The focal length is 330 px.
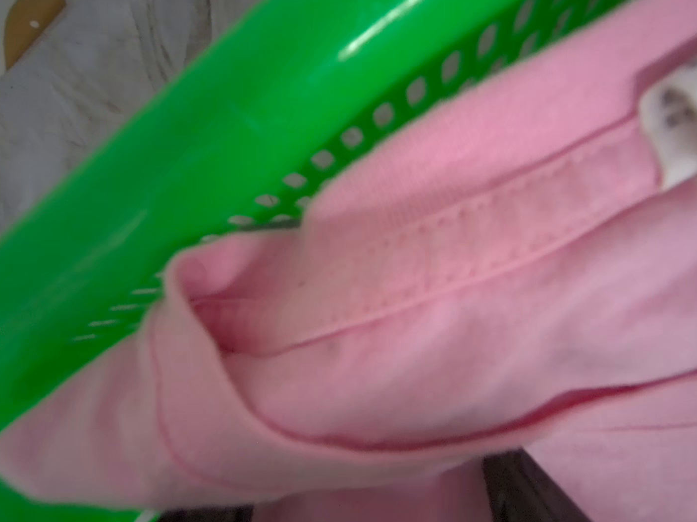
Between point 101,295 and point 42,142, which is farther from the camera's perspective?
point 42,142

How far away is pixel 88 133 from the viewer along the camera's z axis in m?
0.173

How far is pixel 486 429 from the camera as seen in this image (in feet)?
0.230

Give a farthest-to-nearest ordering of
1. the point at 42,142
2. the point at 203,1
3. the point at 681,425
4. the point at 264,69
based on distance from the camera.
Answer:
the point at 42,142
the point at 203,1
the point at 681,425
the point at 264,69

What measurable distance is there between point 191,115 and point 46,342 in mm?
55

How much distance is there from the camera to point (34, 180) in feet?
0.603

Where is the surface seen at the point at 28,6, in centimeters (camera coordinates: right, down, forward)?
(-15.6, -11.7, 17.5)

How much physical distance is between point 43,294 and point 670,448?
14.3 centimetres

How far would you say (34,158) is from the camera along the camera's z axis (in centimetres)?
18.3

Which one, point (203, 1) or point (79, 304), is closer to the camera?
point (79, 304)

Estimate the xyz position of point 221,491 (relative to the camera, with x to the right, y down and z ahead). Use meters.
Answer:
(-0.024, 0.041, 0.065)

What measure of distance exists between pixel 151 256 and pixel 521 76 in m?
0.072

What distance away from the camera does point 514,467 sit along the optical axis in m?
0.074

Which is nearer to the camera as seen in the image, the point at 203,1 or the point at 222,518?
the point at 222,518

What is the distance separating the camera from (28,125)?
0.183 meters

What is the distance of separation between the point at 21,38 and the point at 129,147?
20.5cm

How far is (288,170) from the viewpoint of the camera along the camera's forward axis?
62 millimetres

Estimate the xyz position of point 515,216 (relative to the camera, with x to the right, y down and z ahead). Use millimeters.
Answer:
(29, -7, 55)

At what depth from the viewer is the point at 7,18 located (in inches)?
6.94

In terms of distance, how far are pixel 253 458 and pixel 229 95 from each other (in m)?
0.058

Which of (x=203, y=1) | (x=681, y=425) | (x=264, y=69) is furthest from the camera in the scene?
(x=203, y=1)

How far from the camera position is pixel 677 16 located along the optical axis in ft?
0.152

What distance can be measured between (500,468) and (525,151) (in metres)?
0.070
